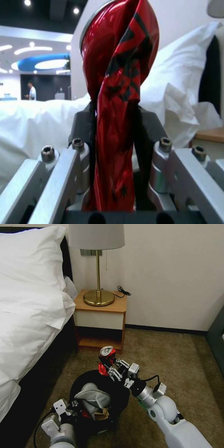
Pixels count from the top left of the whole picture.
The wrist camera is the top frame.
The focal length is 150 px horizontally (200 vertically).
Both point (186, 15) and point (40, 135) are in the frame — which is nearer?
point (40, 135)

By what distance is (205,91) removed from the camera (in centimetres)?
84.2

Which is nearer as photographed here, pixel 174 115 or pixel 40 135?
pixel 40 135

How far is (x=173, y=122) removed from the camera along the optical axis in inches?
20.35

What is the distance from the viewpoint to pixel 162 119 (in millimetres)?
486

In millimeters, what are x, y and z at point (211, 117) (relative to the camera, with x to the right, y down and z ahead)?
(489, 19, 794)

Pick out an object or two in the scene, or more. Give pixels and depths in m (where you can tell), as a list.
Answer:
- can (117,93)
- pillow (179,77): 0.780 m

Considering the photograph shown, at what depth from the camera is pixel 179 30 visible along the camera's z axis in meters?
1.058

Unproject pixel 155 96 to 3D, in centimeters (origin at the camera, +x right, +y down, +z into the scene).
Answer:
(13.8, -3.8, 50.1)

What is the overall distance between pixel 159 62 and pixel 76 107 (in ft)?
1.959

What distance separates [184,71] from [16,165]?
78.3 centimetres

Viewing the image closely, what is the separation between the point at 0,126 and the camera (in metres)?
0.371

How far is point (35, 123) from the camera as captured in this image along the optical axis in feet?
1.337

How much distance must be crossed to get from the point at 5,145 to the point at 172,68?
0.777m

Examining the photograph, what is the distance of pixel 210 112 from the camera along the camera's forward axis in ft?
2.633

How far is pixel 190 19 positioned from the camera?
3.224 ft

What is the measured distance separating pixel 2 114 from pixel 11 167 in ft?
0.368

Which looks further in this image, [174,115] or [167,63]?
[167,63]
